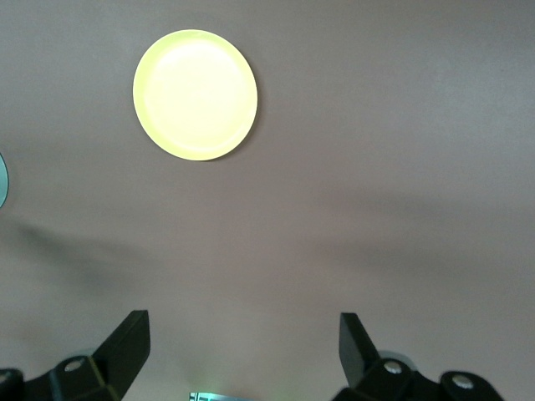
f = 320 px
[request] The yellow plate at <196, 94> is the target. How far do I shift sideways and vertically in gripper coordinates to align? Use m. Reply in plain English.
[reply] Move the gripper 0.097 meters to the left and 0.183 meters up.
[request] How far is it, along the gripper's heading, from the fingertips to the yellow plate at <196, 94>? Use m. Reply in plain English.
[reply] Looks like 0.350 meters.
